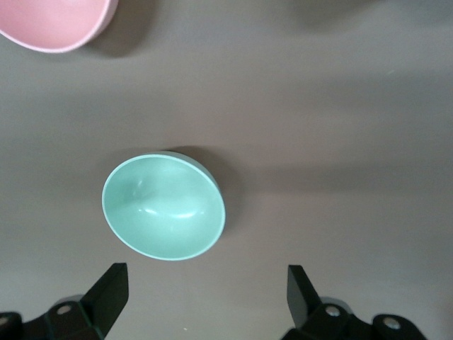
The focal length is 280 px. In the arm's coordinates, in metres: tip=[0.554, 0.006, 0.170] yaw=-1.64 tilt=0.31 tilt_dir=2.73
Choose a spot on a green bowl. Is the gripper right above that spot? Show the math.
Green bowl: at (163, 206)
Spot straight below the gripper: (233, 163)
Gap right in the image ≈ -0.090 m
Gap up in the image ≈ -0.060 m
Image right, in the arm's axes = (cos(yaw), sin(yaw)) = (cos(-1.64), sin(-1.64)) = (-0.069, -0.998)
Image up, in the arm's axes = (-sin(yaw), cos(yaw)) = (0.998, -0.069)
Move = gap right × image right + gap up × image up = -0.090 × (-0.069, -0.998) + (-0.060) × (0.998, -0.069) = (-0.054, 0.094) m
New position = tip + move = (0.554, 0.006) + (-0.054, 0.094) = (0.500, 0.100) m
Length of the move = √((-0.054)² + 0.094²) = 0.108 m
Lined up (within 0.02 m)? 0.108 ≥ 0.02, so no
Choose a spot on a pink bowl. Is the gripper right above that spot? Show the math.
Pink bowl: at (57, 24)
Spot straight below the gripper: (233, 163)
Gap right in the image ≈ -0.164 m
Gap up in the image ≈ 0.146 m
Image right, in the arm's axes = (cos(yaw), sin(yaw)) = (cos(-1.64), sin(-1.64)) = (-0.069, -0.998)
Image up, in the arm's axes = (-sin(yaw), cos(yaw)) = (0.998, -0.069)
Move = gap right × image right + gap up × image up = -0.164 × (-0.069, -0.998) + 0.146 × (0.998, -0.069) = (0.157, 0.154) m
New position = tip + move = (0.554, 0.006) + (0.157, 0.154) = (0.711, 0.160) m
Length of the move = √(0.157² + 0.154²) = 0.220 m
Lined up (within 0.02 m)? 0.220 ≥ 0.02, so no
